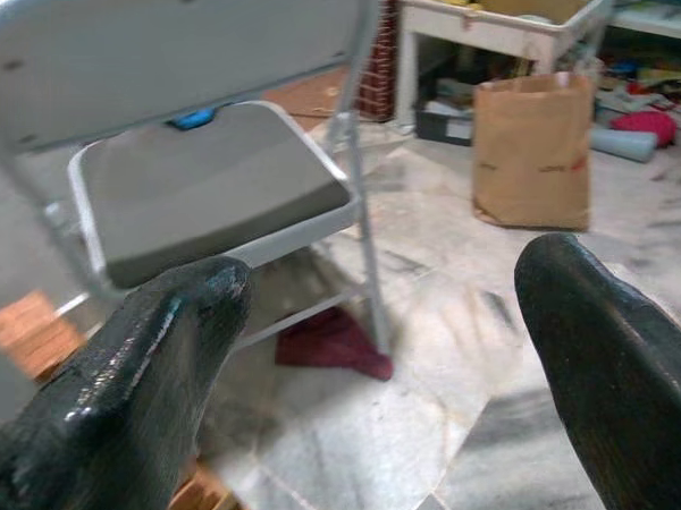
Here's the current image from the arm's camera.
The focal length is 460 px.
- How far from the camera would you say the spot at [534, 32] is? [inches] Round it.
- 46 in
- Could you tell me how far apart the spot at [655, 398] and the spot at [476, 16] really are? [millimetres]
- 1389 mm
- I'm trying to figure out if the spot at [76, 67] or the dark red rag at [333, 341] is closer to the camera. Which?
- the spot at [76, 67]
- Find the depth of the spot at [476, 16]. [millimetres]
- 1234 mm
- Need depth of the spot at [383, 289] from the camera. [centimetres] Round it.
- 108 cm
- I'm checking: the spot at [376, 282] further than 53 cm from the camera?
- yes
